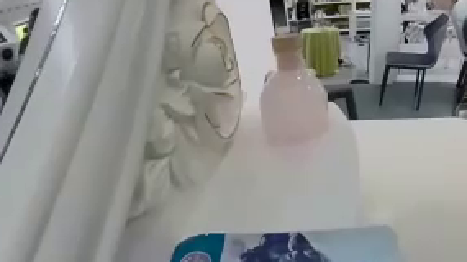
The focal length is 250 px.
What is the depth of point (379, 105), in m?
2.128
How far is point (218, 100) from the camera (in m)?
0.209
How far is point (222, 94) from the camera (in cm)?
20.3
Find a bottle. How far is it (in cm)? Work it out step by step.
Location: (295, 115)
Opposite edges: (293, 35), (293, 143)
Size in pixels = 143 - 35 = 108 px
Real size ≈ 11.2 cm
Depth = focal length · real size / size in pixels = 250 · 11.2 / 108 = 25.9 cm
